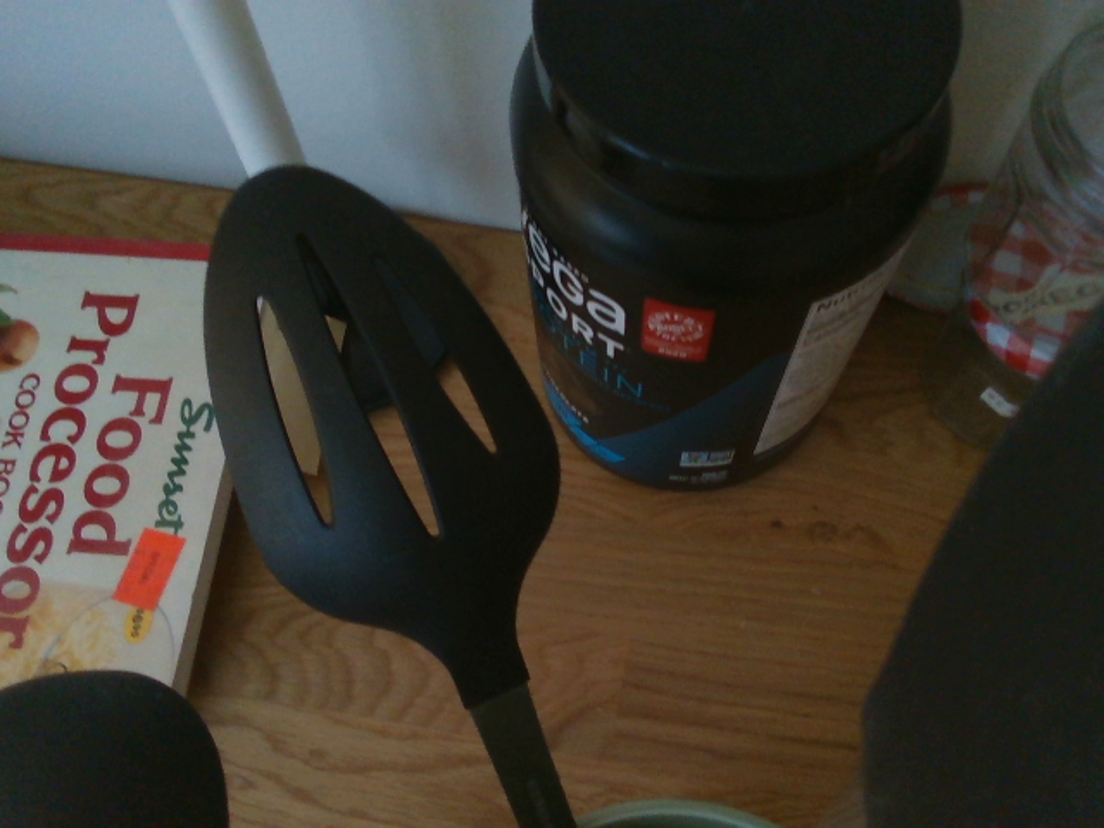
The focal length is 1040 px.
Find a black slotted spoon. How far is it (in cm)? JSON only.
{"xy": [307, 245], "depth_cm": 22.8}
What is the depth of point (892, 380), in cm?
47.9
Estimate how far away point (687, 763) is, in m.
0.417
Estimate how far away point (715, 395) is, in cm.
35.0
